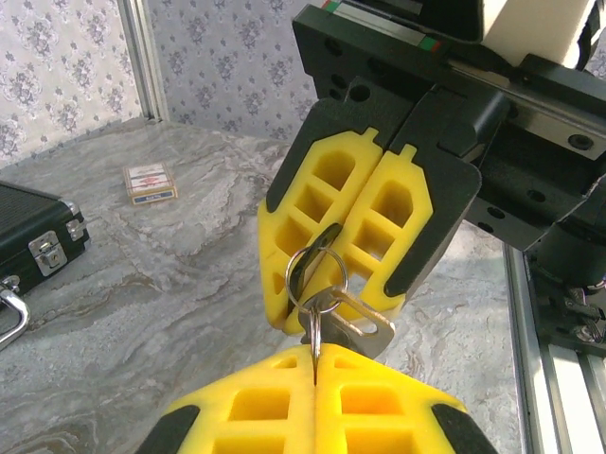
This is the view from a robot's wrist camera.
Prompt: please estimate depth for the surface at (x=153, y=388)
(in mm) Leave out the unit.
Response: 279

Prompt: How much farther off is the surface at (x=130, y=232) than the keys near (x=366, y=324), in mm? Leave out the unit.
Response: 334

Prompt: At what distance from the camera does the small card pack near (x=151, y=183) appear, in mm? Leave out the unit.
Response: 502

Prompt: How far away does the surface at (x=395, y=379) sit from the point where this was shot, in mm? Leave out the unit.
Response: 71

